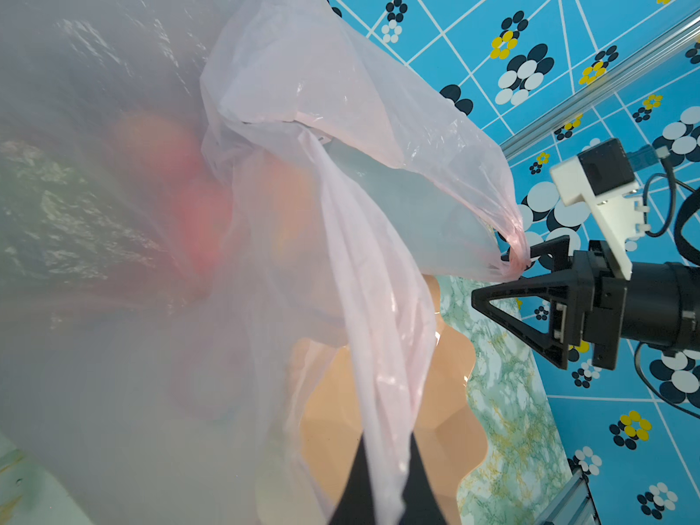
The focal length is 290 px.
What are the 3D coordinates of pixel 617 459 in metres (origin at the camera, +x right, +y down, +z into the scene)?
(0.535, 0.370, 0.548)

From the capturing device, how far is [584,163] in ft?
0.605

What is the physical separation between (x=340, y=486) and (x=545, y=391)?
63.0 centimetres

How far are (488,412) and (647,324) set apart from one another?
325 mm

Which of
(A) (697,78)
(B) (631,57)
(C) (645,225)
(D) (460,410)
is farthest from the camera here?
(B) (631,57)

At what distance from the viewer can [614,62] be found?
1.882ft

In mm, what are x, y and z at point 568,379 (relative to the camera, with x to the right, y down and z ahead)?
(496, 248, 624)

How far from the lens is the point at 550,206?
683 mm

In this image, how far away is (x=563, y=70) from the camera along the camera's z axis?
58.7 cm

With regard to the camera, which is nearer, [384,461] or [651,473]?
[384,461]

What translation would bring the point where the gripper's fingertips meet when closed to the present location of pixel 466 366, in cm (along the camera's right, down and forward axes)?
(13.6, 7.5, 26.1)

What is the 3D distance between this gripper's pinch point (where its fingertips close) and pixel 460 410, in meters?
0.292

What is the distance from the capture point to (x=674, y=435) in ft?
1.601

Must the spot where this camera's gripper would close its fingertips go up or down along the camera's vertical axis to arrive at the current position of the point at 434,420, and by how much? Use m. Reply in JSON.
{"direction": "down", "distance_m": 0.124}

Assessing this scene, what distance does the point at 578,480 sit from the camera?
0.556 metres

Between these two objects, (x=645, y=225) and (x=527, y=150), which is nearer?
(x=645, y=225)

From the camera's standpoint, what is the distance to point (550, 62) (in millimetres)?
570

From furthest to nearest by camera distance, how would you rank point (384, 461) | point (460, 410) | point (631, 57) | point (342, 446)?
point (631, 57) → point (460, 410) → point (342, 446) → point (384, 461)

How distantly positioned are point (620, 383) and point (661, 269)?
0.545 metres

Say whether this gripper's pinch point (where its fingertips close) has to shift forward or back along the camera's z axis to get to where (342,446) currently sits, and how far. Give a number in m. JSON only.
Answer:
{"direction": "forward", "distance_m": 0.179}

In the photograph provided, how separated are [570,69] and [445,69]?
299 millimetres

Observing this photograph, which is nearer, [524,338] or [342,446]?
[524,338]

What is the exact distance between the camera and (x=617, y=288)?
0.175 m

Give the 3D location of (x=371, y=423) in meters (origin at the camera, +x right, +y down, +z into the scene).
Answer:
(0.006, 0.036, 0.073)

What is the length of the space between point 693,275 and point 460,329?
0.327 meters

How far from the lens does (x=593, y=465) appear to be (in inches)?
22.64

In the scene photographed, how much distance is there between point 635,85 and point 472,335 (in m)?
0.665
